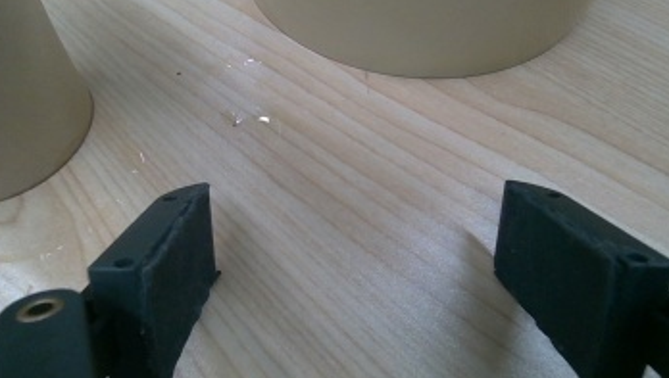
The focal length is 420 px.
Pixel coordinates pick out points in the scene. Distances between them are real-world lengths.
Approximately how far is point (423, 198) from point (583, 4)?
82mm

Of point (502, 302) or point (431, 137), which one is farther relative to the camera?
point (431, 137)

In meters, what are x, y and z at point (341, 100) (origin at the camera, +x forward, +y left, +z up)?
(0.131, -0.002, 0.028)

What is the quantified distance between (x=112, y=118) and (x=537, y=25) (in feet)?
0.433

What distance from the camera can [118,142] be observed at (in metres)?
0.121

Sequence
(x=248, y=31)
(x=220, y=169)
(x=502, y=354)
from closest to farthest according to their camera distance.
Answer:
(x=502, y=354), (x=220, y=169), (x=248, y=31)

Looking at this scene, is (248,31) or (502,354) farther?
(248,31)

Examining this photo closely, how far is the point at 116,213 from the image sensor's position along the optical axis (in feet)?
0.363

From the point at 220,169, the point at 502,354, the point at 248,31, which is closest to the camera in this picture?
the point at 502,354

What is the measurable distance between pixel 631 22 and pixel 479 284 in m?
0.119

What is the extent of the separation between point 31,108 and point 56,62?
1.5 cm

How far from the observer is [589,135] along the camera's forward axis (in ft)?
0.416

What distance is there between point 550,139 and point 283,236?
84mm

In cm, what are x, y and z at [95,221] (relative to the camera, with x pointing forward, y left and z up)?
(10.9, 6.4, -0.9)

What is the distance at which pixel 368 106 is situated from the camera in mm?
130

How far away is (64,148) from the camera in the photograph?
0.373 ft

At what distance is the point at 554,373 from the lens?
96 mm

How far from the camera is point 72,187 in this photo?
0.114 meters

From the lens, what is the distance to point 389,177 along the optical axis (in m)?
0.118

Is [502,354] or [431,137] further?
[431,137]

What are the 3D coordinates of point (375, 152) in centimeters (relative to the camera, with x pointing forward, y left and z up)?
(12.2, -1.2, 1.1)

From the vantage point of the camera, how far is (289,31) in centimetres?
14.2

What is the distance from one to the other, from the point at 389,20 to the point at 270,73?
0.138 ft
